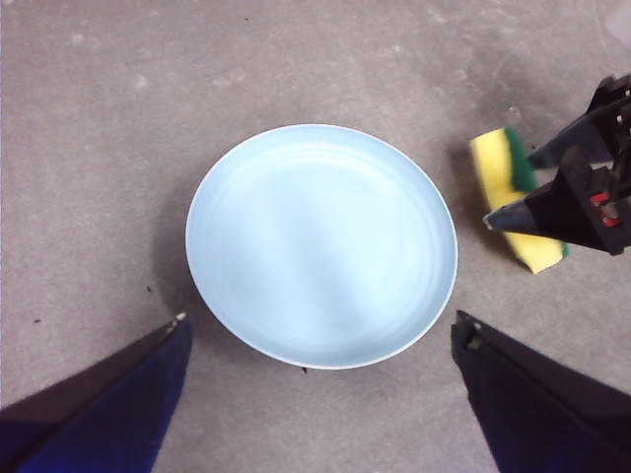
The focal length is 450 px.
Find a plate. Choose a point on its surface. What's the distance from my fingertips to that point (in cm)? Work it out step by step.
Where the fingertips would meet: pixel (322, 327), depth ≈ 13.3 cm
Plate: pixel (320, 247), depth ≈ 35.0 cm
Ahead = object depth - fingertip depth = 35.0 - 13.3 = 21.7 cm
Right of the fingertips ≈ -0.2 cm
Down from the fingertips ≈ -1.9 cm
Total distance = sqrt(ahead^2 + right^2 + down^2) = sqrt(21.7^2 + (-0.2)^2 + (-1.9)^2) = 21.8 cm
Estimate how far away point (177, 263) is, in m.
0.334
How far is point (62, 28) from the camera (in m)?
0.427
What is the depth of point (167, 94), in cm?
40.6
